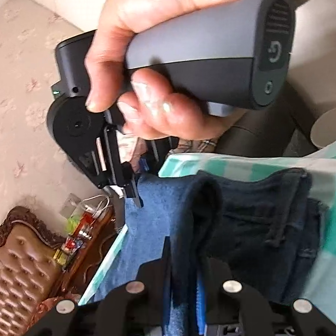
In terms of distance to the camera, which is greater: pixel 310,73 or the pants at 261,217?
pixel 310,73
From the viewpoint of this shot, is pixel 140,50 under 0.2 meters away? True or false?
true
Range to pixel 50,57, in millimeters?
about 1420 millimeters
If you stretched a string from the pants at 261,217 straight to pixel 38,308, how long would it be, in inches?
about 67.7 inches
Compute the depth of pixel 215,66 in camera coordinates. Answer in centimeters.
about 7.2 centimeters
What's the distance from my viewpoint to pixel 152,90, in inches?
about 3.6 inches
